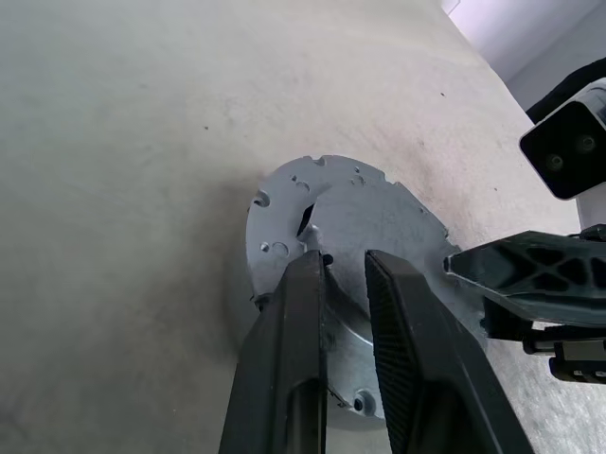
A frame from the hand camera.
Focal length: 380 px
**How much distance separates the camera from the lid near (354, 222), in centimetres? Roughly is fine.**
12 centimetres

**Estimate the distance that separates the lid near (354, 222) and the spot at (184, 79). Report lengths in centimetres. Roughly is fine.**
12 centimetres

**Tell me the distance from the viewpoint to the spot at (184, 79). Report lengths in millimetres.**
178 millimetres

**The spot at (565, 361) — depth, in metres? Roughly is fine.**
0.14 metres

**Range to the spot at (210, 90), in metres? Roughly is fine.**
0.18 metres

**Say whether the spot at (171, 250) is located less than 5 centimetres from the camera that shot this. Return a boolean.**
false

